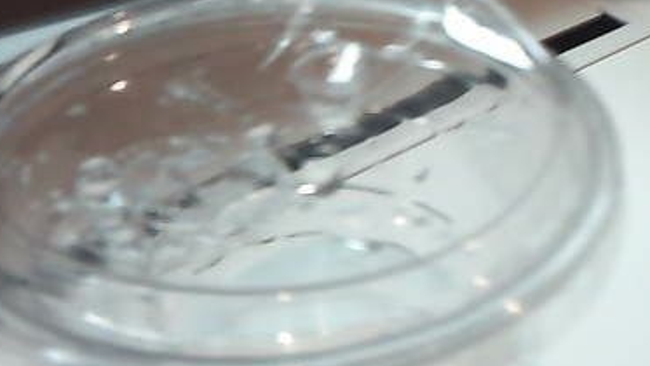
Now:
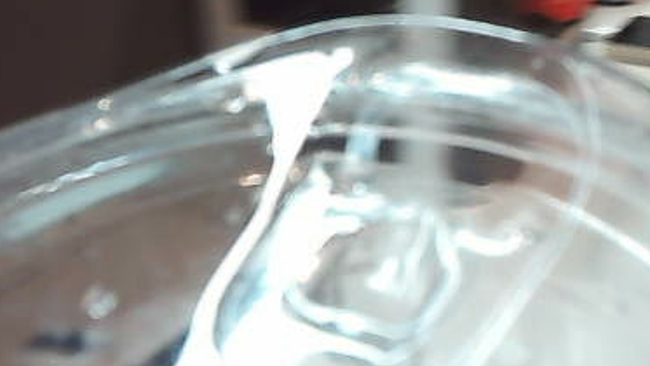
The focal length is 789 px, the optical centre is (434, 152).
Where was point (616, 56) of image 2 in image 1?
out of view
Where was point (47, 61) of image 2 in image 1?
out of view
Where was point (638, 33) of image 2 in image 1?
out of view
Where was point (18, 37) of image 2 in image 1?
out of view
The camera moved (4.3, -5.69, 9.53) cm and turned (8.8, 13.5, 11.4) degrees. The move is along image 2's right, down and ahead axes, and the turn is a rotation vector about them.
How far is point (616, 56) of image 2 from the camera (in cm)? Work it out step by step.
Same point in image 1: out of view, so can't triangulate
Depth ≈ 52.9 cm
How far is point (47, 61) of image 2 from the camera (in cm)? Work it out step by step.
Same point in image 1: out of view, so can't triangulate
Depth ≈ 32.7 cm
